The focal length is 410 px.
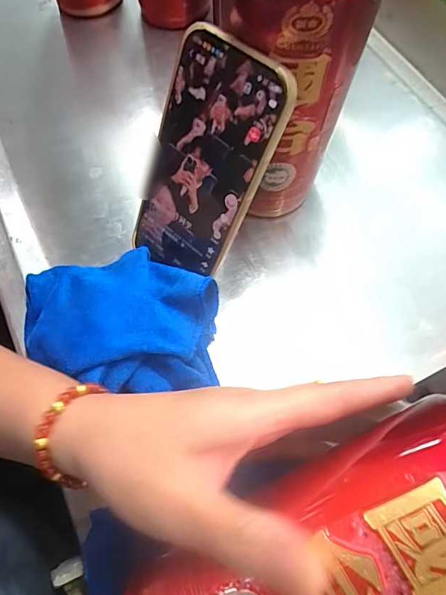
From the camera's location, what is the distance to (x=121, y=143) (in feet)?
1.24

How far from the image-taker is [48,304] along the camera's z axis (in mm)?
281

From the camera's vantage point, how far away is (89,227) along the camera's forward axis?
34.7cm

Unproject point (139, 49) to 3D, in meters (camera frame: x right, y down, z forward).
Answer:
(-0.089, -0.256, 0.445)

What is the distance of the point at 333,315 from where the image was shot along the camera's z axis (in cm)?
31.5

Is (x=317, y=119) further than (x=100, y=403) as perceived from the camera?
Yes

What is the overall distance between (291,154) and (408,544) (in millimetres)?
231

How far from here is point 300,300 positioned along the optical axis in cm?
31.9

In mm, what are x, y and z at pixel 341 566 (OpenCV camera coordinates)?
(41, 93, 135)

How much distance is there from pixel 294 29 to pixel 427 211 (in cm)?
20.7

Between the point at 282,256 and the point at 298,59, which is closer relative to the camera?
the point at 298,59

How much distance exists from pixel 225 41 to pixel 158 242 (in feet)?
0.44

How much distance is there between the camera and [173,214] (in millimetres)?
290

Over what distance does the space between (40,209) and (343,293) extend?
268mm

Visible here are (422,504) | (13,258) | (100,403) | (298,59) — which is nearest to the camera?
(422,504)

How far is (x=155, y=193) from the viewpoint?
29.2 centimetres

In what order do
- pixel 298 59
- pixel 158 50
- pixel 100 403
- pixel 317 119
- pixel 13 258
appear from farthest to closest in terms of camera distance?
pixel 158 50 > pixel 13 258 > pixel 317 119 > pixel 298 59 > pixel 100 403

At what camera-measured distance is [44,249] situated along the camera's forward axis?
337 mm

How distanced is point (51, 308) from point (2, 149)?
0.654ft

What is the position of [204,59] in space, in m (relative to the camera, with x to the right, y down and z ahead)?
(-0.011, -0.128, 0.235)

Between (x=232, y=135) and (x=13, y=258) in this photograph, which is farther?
(x=13, y=258)

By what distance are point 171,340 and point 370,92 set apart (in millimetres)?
305

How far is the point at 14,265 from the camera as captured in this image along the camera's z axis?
32.7 centimetres
